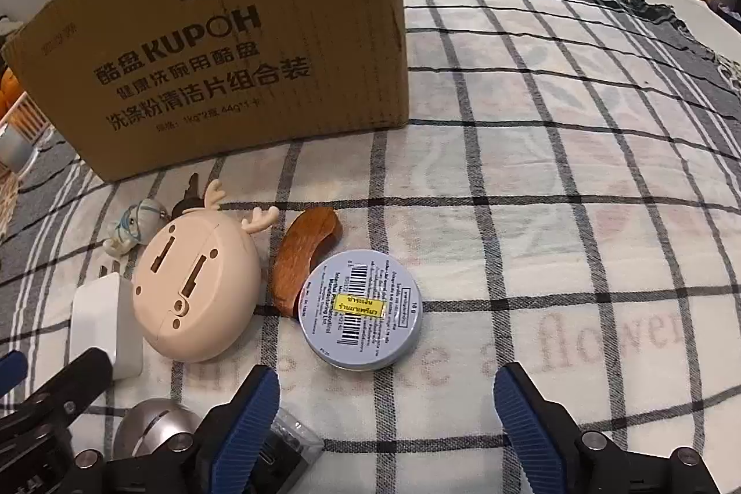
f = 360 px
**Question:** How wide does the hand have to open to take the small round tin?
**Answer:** 1.9 in

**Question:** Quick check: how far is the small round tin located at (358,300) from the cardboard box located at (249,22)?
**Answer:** 5.1 in

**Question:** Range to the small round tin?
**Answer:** 5.4 in

